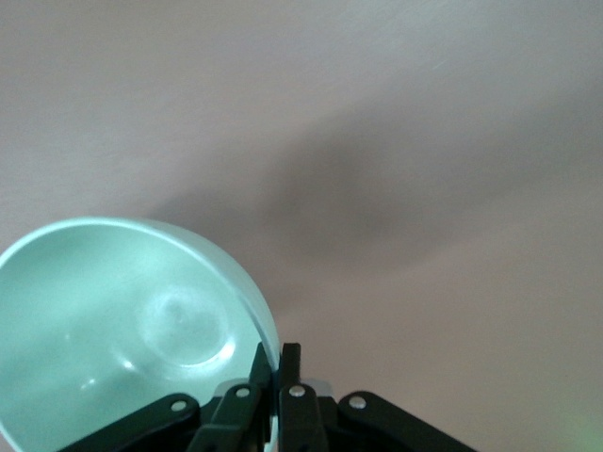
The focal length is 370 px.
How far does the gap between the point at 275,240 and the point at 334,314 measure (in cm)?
9.1

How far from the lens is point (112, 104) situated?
11.03 inches

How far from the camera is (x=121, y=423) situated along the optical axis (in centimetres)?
10.2

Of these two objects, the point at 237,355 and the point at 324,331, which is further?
the point at 324,331

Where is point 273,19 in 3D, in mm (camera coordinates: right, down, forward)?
(-21, -145, 253)

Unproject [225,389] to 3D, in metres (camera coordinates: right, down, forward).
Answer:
(-0.028, 0.058, 0.130)

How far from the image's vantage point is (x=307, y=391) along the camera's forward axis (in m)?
0.12

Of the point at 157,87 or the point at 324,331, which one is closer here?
the point at 157,87

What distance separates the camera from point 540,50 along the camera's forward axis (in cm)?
25.1

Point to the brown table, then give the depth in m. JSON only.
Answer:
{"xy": [397, 169], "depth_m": 0.286}

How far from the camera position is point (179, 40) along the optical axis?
261 mm

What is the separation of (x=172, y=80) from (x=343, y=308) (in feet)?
0.78

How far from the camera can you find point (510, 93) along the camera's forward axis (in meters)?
0.26

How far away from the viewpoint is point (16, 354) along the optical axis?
0.504 feet

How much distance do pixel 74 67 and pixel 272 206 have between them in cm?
18.2

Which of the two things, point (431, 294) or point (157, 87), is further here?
point (431, 294)

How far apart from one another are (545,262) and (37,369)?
0.36m

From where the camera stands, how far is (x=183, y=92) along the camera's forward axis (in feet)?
0.90
